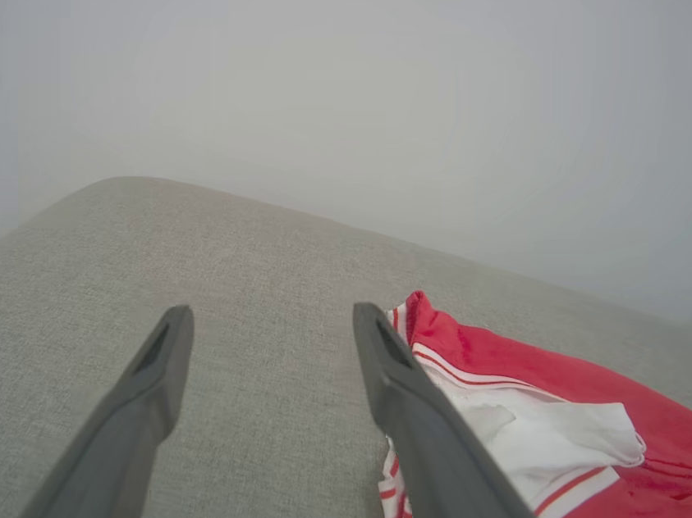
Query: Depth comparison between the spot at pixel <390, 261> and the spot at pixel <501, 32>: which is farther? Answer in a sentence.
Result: As for the spot at pixel <390, 261> and the spot at pixel <501, 32>, the farther away is the spot at pixel <501, 32>.
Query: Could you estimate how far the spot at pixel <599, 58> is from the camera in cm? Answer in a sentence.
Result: The spot at pixel <599, 58> appears at a camera distance of 58.0 cm.
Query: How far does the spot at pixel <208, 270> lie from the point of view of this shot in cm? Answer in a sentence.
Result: The distance from the camera to the spot at pixel <208, 270> comes out to 32.5 cm.
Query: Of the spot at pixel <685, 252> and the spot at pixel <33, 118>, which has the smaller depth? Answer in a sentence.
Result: Measured from the camera, the closer of the spot at pixel <685, 252> and the spot at pixel <33, 118> is the spot at pixel <33, 118>.
